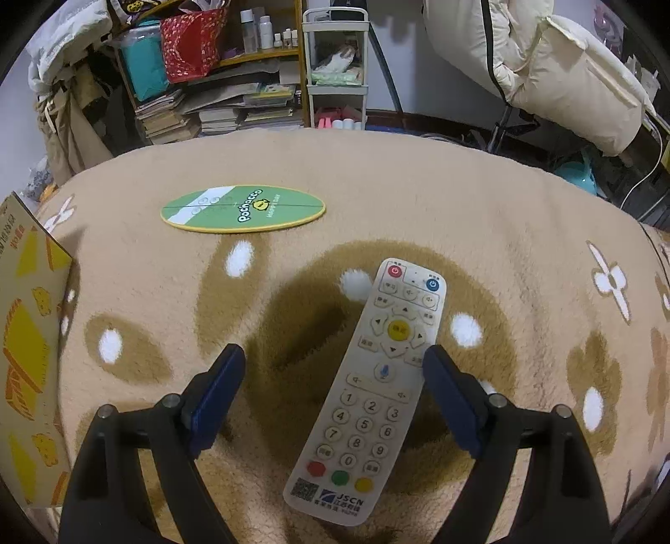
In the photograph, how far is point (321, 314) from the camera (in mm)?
145

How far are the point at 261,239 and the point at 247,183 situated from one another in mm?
69

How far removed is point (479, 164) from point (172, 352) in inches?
12.93

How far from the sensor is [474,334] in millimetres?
133

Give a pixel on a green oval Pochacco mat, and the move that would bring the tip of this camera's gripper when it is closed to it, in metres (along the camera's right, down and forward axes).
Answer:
(243, 208), offset (-0.070, -0.090, 0.053)

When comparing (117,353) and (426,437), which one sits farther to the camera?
(117,353)

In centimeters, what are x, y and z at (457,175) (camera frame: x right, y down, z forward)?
(11.9, -10.0, 21.6)

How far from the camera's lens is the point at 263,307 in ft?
0.485

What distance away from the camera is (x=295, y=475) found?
3.62 inches

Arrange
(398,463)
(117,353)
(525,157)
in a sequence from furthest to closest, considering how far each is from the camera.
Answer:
(525,157) → (117,353) → (398,463)

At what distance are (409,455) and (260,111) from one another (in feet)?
3.350

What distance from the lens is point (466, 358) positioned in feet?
0.415

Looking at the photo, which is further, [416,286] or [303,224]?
[303,224]

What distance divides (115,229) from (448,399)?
288 mm

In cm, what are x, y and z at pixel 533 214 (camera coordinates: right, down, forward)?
(19.8, -6.3, 19.4)

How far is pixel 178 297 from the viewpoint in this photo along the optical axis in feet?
0.492

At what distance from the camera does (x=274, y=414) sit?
11.9cm

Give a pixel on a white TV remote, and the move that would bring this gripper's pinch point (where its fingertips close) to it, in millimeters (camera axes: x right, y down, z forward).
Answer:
(372, 385), offset (17, 14, -16)

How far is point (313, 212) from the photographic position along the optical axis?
0.585ft
